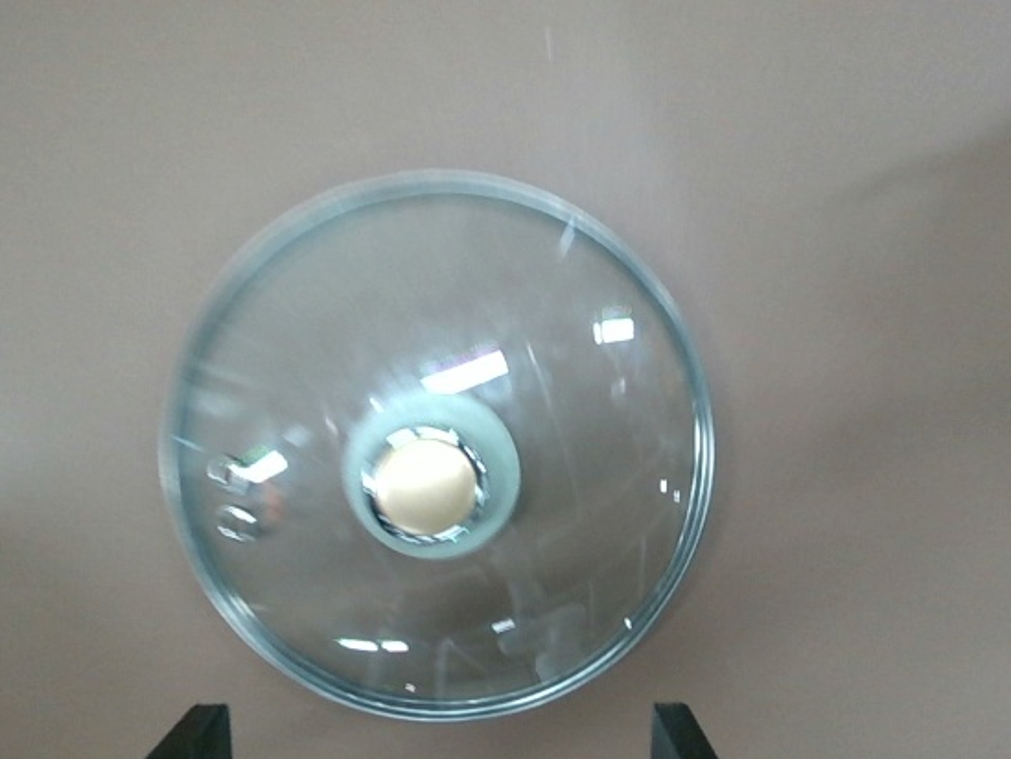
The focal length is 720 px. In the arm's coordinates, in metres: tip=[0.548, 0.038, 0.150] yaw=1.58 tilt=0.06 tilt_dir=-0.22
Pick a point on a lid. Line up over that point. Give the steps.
Lid: at (439, 432)
Going straight down, the gripper lands at: (467, 556)
Offset right in the image: about -0.009 m
Offset up in the image: about 0.053 m
Image right, in the arm's axes = (cos(yaw), sin(yaw)) = (cos(1.58), sin(1.58)) = (-0.009, 1.000)
Image up, in the arm's axes = (-sin(yaw), cos(yaw)) = (-1.000, -0.009)
Move = offset right * image right + offset up * image up = -0.009 * (-0.009, 1.000) + 0.053 * (-1.000, -0.009) = (-0.053, -0.009) m
Goal = tip + move = (0.548, 0.038) + (-0.053, -0.009) = (0.495, 0.029) m
Distance to move = sqrt((-0.053)^2 + (-0.009)^2) = 0.054 m
Lined up already (within 0.02 m)? 0.054 >= 0.02, so no
